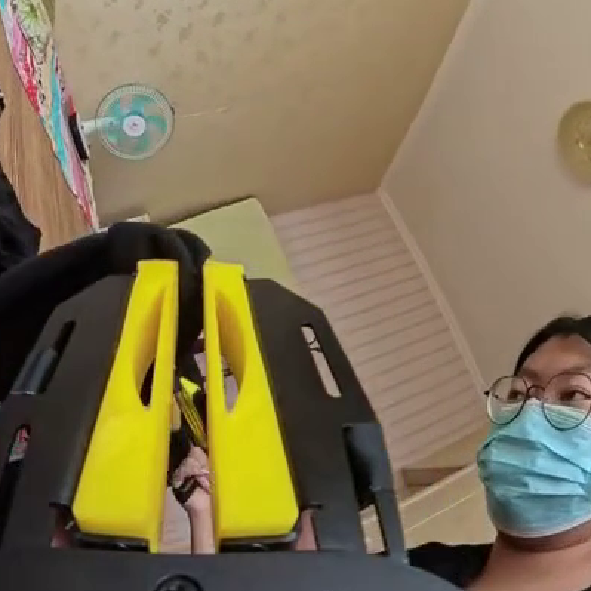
> In this picture, how far from the camera is the spot at (83, 39)? Tell me briefly.
Close to 1.55 metres.
> What depth would a depth sensor at the camera report for the spot at (320, 71)? Tell me briefly.
2.36 metres from the camera.
> Need depth of the spot at (434, 193) from the camera. Answer in a sentence.
Its depth is about 3.28 metres.
> How far away does the spot at (391, 319) sit from the point where this was shot? Answer in a sentence.
That's 3.57 metres.
> If I'm looking through this camera, how far away is the spot at (547, 208)? Answer in a sentence.
I'd say 2.39 metres.
> From the camera, how far is the spot at (298, 95)? Tell me briefly.
Around 2.47 metres.
> the depth at the spot at (379, 251)? Tell me briefly.
3.73 metres from the camera.
> Compute the norm of the vector from the spot at (434, 193) to the spot at (298, 95). Tell me briefly.
Approximately 1.42 metres.
